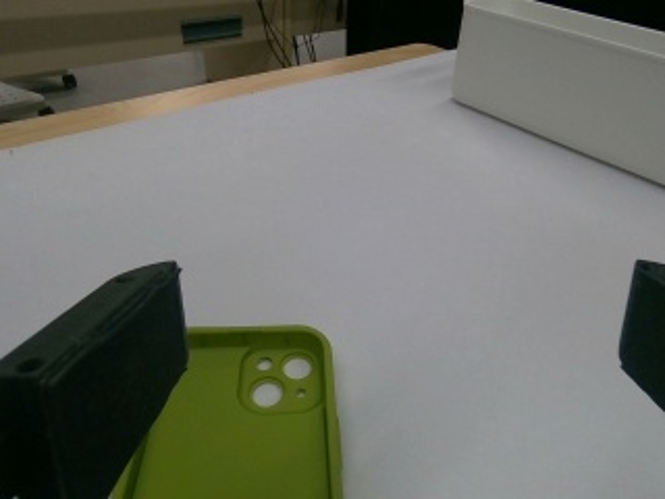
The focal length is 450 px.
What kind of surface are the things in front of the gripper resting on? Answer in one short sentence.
They are resting on a table with a plain white covering and a light wooden edge.

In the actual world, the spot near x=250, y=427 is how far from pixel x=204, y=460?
The vector from the spot near x=250, y=427 to pixel x=204, y=460 has a length of 2.0 centimetres.

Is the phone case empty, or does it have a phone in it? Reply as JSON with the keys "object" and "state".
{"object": "phone case", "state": "empty"}

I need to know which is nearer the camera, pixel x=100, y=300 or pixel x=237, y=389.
Measured from the camera, the closer of pixel x=100, y=300 and pixel x=237, y=389 is pixel x=100, y=300.

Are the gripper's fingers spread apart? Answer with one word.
Yes

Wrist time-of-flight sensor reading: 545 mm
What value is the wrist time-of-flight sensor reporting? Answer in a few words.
545 mm

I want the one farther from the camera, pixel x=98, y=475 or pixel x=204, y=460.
Seen from the camera, of pixel x=98, y=475 and pixel x=204, y=460 the further one is pixel x=204, y=460.

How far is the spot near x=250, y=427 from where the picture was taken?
In camera coordinates, the spot near x=250, y=427 has a depth of 18.0 centimetres.

